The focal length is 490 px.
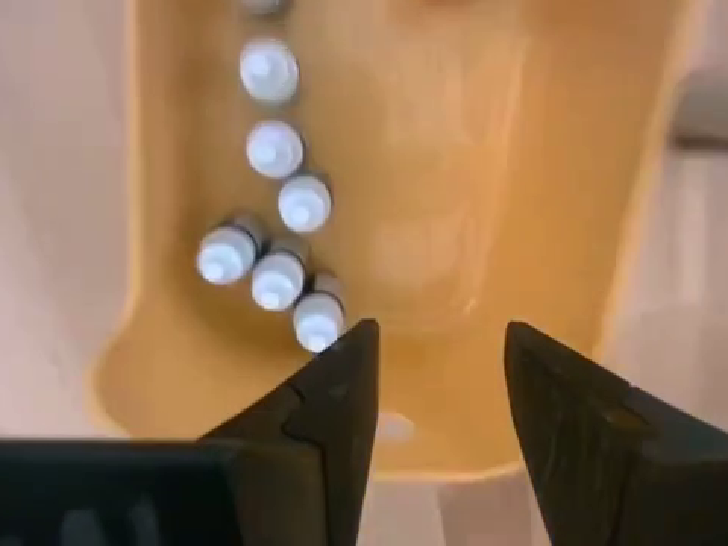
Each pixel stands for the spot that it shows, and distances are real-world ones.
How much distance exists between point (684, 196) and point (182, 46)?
20.7 centimetres

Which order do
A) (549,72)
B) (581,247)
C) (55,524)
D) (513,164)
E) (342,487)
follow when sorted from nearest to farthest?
1. (55,524)
2. (342,487)
3. (581,247)
4. (549,72)
5. (513,164)

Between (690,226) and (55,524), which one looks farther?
(690,226)

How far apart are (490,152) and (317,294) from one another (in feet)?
0.292

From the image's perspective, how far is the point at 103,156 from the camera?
0.191m

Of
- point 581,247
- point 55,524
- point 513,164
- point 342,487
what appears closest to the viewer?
point 55,524

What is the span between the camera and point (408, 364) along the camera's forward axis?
0.655 ft

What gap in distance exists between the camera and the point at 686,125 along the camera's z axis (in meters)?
0.188

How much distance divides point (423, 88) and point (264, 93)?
0.217ft

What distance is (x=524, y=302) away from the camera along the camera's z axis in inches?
7.24

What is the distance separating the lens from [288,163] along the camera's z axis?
15.9 cm

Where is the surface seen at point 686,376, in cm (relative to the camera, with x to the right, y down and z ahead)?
(16.0, 5.2, 23.4)

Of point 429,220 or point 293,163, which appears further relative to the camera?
point 429,220

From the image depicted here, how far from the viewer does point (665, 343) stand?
0.746 ft

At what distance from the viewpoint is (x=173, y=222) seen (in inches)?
6.80

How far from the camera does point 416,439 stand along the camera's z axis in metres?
0.158

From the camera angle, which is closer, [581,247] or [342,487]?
[342,487]

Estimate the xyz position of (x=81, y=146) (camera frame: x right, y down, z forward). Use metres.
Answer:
(-0.105, -0.047, 0.190)

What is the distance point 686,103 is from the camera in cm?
18.7

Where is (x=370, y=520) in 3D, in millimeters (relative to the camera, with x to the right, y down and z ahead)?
(4, 125, 249)

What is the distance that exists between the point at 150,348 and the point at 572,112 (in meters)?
0.155

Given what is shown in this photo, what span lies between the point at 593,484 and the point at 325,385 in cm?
4.3
